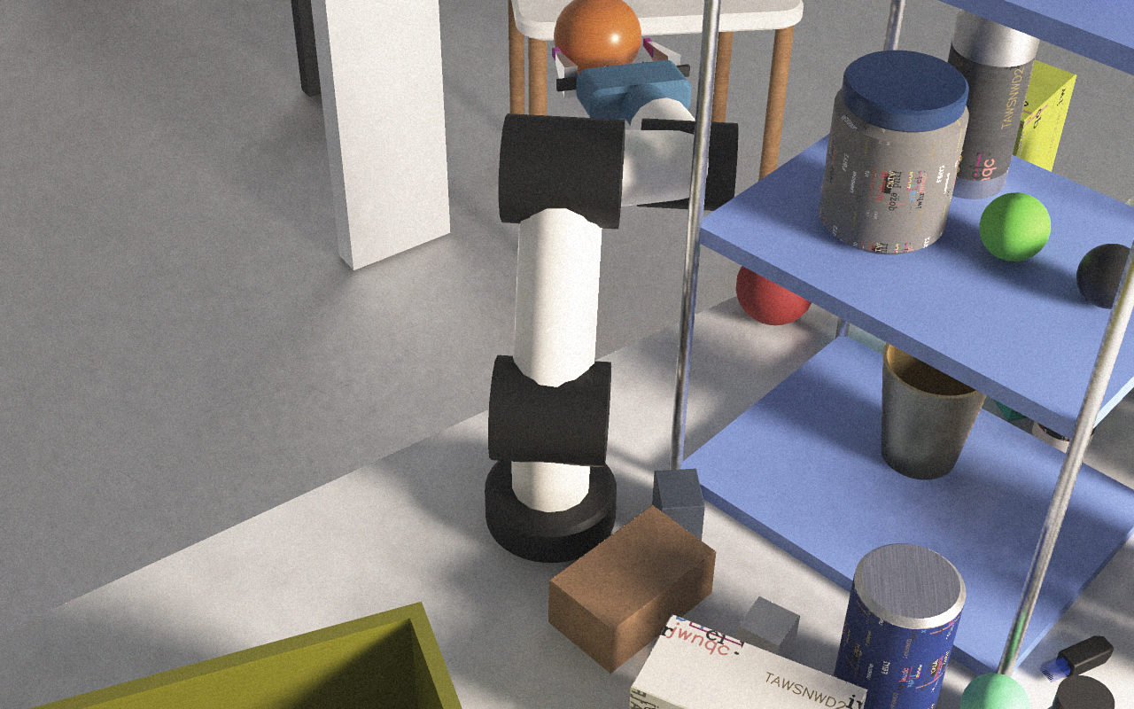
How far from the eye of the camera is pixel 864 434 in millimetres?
1148

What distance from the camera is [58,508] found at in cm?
210.4

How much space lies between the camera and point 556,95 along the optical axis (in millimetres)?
2953

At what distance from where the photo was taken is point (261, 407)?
2265mm

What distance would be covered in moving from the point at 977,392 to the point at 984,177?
0.155m

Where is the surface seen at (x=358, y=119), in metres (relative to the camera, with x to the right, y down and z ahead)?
(-0.326, -0.367, 2.346)

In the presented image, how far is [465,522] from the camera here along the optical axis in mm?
1093

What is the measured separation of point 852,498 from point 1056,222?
0.822 ft

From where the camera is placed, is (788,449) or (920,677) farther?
(788,449)

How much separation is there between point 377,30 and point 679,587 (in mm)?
1473

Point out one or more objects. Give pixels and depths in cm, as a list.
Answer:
- block (680,498): 106.2 cm
- can (900,626): 87.5 cm

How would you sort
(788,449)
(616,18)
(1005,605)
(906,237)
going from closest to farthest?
(906,237)
(1005,605)
(788,449)
(616,18)

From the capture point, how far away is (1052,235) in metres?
0.967

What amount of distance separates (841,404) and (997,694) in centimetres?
30.1

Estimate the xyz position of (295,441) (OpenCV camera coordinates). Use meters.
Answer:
(-0.399, 0.128, 2.210)

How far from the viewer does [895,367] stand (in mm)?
1108

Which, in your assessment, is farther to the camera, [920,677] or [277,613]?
[277,613]

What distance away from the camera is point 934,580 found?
895 millimetres
